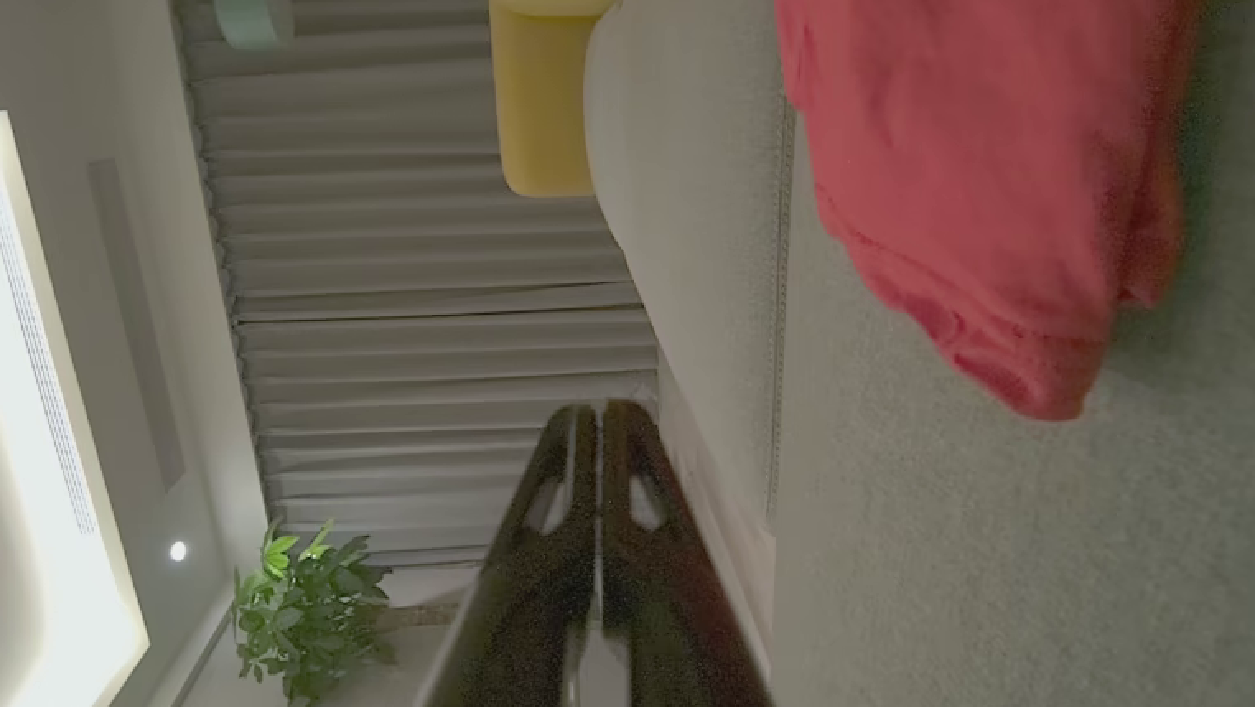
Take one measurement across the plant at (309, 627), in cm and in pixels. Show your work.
Real size: about 58.5 cm
Endpoints: (234, 636), (376, 620)
Size in pixels = sqrt((376 - 234)^2 + (636 - 620)^2) = 143 px
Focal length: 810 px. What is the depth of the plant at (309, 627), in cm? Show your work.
Distance = focal length * real size / size in pixels = 810 * 58.5 / 143 = 331.4 cm
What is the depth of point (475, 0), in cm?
346.5
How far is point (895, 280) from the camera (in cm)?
22.0
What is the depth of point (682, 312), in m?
0.844
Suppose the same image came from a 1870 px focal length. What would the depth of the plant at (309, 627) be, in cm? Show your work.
Distance = focal length * real size / size in pixels = 1870 * 58.5 / 143 = 765.0 cm
